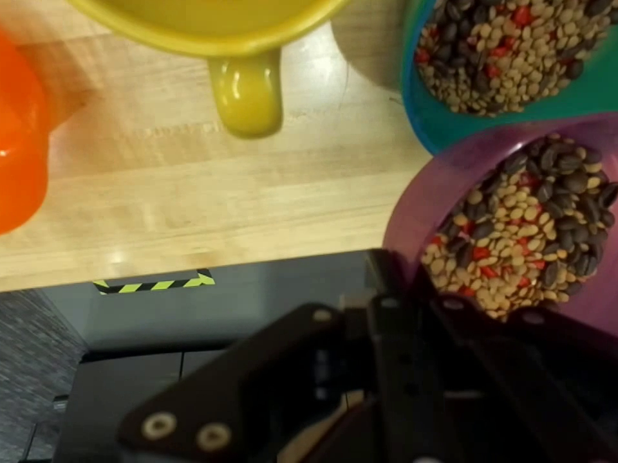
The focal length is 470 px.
From the look of it, the similar mix at <497, 64> is 21 cm from the camera.
From the camera's viewpoint, the farther of the point at <33, 196> and the point at <224, 281> is the point at <224, 281>.
The z-distance from the camera to the point at <173, 314> is 229 cm.
The point at <132, 206> sits 29 cm from the camera.
The depth at the point at <419, 74> is 21 cm.
The point at <71, 185> lies at roughly 27 cm from the camera.
